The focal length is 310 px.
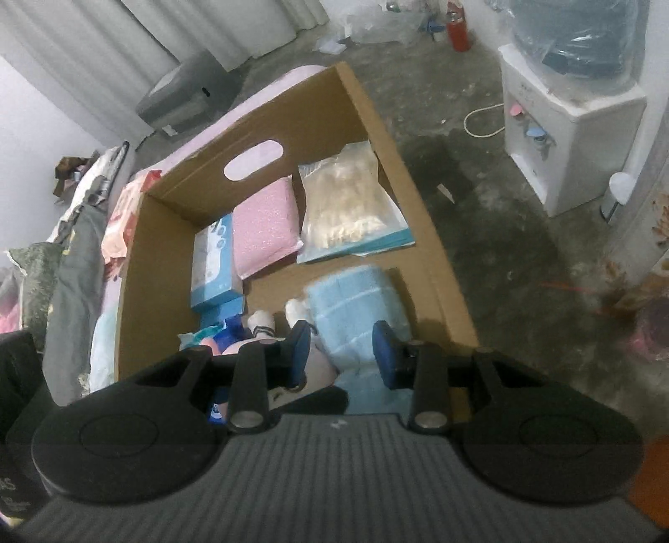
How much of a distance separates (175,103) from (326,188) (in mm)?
1774

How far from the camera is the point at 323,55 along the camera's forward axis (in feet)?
4.83

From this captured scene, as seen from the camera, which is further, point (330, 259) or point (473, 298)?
point (473, 298)

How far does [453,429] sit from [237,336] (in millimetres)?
254

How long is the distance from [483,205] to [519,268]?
206 mm

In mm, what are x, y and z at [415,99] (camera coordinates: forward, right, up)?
(1045, 282, 615)

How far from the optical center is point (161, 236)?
0.34 m

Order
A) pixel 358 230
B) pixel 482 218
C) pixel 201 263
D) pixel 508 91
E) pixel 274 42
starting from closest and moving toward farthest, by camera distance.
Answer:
pixel 358 230 → pixel 201 263 → pixel 508 91 → pixel 482 218 → pixel 274 42

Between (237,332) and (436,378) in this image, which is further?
(237,332)

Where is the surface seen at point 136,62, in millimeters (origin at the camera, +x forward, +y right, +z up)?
(1615, -1546, 1518)

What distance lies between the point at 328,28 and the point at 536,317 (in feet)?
6.35

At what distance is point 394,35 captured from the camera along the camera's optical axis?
1.21m

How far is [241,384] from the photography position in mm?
70

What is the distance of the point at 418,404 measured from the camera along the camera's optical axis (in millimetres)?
63

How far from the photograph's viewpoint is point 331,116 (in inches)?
11.86

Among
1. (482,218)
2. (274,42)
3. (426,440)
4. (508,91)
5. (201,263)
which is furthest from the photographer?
(274,42)

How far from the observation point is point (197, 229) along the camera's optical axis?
392 mm

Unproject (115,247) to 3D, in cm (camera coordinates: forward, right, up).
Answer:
(48.1, -42.7, 2.8)

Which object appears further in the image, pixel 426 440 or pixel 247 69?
pixel 247 69

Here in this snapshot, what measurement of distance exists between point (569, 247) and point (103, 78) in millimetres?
3014

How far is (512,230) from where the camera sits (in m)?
0.72

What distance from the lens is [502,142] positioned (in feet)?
2.71

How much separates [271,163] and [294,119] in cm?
6.2
